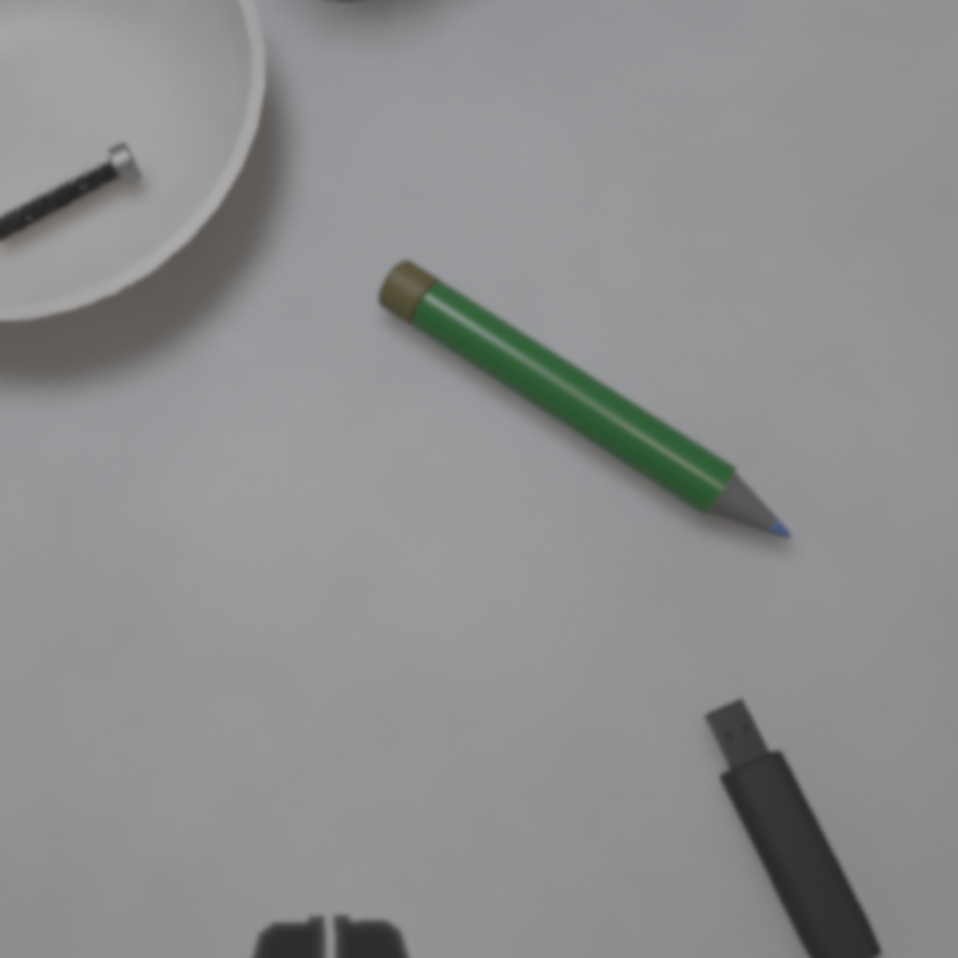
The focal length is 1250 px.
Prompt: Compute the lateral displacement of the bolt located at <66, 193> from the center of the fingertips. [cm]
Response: 5.8 centimeters left

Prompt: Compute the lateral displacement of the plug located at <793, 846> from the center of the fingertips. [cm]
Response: 9.1 centimeters right

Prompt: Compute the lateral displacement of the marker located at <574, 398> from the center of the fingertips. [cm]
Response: 5.5 centimeters right

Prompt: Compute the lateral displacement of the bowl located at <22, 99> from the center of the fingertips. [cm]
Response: 7.2 centimeters left

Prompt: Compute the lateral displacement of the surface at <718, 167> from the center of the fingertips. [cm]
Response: 9.3 centimeters right

